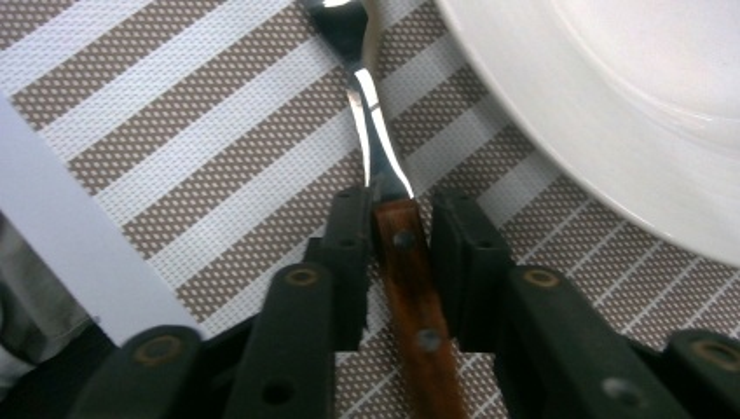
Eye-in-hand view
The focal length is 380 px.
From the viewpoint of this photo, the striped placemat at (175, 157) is 10 cm away.
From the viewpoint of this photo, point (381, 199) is 10 cm away.
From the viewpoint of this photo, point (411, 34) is 11 cm away.
